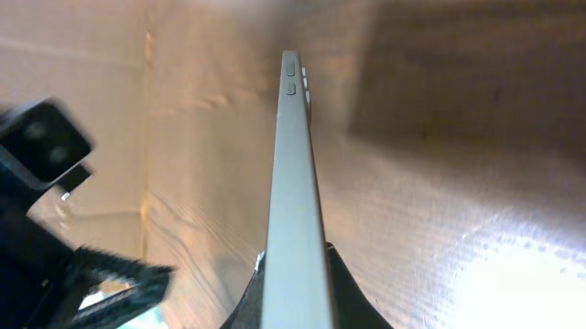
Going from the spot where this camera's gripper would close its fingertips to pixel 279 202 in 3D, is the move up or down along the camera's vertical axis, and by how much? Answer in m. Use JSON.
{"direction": "up", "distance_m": 0.024}

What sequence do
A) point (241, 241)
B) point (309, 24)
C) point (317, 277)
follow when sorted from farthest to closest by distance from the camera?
point (241, 241), point (309, 24), point (317, 277)

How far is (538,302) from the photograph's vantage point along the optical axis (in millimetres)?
120

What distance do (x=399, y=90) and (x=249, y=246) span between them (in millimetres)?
229

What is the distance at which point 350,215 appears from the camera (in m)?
0.205

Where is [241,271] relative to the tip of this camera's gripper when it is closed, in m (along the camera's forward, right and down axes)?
(0.246, -0.056, 0.090)

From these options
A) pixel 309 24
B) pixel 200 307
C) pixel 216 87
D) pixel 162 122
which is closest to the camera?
pixel 309 24

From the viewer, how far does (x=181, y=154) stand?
54.4 centimetres

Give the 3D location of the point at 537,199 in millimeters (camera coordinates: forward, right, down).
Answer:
(121, 101, 15)

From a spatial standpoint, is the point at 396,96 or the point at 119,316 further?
the point at 396,96

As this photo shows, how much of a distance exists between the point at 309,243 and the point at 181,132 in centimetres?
52.2

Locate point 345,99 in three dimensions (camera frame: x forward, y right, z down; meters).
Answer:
(0.210, 0.039, -0.045)

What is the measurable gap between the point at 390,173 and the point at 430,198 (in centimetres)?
2.9

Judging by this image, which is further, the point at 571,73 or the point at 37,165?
the point at 37,165

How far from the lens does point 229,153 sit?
1.223ft

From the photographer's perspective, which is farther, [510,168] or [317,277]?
[510,168]

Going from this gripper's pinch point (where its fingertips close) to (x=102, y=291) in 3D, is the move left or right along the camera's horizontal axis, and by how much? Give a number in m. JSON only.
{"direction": "left", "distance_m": 0.097}

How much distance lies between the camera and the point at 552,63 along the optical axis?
0.117 meters

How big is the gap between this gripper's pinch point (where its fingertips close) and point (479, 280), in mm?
101

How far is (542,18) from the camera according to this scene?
120 millimetres

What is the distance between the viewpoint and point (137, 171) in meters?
0.782

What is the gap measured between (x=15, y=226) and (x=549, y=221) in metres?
0.256

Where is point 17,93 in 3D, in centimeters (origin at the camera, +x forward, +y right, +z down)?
(63.6, -58.9, -15.0)

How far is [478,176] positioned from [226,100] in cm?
30.8

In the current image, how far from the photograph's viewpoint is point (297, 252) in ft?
0.229

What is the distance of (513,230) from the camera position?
0.418 ft

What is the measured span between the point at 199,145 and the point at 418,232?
37.5 centimetres
